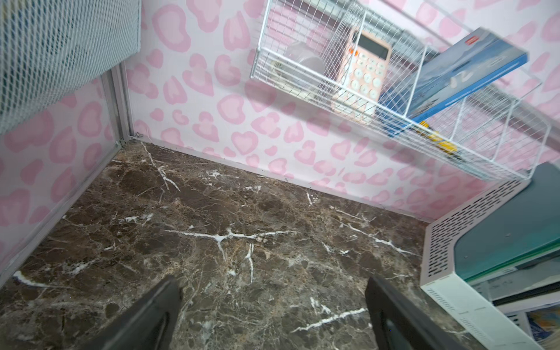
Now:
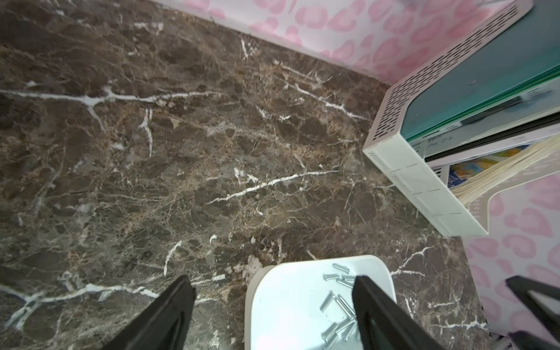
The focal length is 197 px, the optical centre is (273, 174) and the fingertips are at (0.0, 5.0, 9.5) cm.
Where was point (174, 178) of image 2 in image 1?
[267, 303]
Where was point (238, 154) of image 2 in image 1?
[312, 284]
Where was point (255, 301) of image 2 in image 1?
out of view
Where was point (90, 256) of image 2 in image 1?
out of view
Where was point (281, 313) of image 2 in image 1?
out of view
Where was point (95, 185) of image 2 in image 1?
[215, 305]
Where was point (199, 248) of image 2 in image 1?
out of view
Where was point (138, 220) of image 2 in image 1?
[241, 342]
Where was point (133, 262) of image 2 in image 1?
out of view
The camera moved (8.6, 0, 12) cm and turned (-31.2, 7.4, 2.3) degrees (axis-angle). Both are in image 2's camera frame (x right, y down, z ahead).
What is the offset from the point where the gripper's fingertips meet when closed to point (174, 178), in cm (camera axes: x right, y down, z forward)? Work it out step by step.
Match in image 1: (267, 303)
Lens distortion: small
With the camera's turn undone = (267, 303) rotated by (31.2, -7.4, -2.3) degrees = (246, 182)
Disparity in x = 246 - 174 = 72 px
Pixels from centre = 246 - 273 = -27 px
Depth = (focal length * move right - pixels from centre * move ahead) / disparity = (197 * 8.6 - (-27) * 12) / 72 = (1694.2 - (-324)) / 72 = 2018.2 / 72 = 28.0 cm
Right of the camera = (x - centre x) * depth / focal length = (174 - 273) * 28.0 / 197 = -14.1 cm
Down from the camera = (y - centre y) * depth / focal length = (178 - 174) * 28.0 / 197 = 0.6 cm
From the fingertips = (right, down, depth) - fingertips = (-14.1, 0.6, 28.0) - (0.0, 5.0, 9.5) = (-14.1, -4.4, 18.5) cm
Would the fingertips close on that exact spot? no
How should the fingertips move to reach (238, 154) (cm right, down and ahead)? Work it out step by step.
Match in image 1: (312, 284)
Lens distortion: small
With the camera's turn undone = (312, 284) rotated by (31.2, -7.4, -2.3) degrees = (284, 165)
Disparity in x = 284 - 238 = 46 px
Pixels from centre = 284 - 273 = 11 px
Depth = (focal length * move right - pixels from centre * move ahead) / disparity = (197 * 8.6 - 11 * 12) / 46 = (1694.2 - 132) / 46 = 1562.2 / 46 = 34.0 cm
Right of the camera ~ -6.1 cm
Down from the camera ~ -3.2 cm
From the fingertips = (right, down, depth) - fingertips = (-6.1, -3.2, 34.0) - (0.0, 5.0, 9.5) = (-6.1, -8.2, 24.5) cm
Would the fingertips close on that exact spot? no
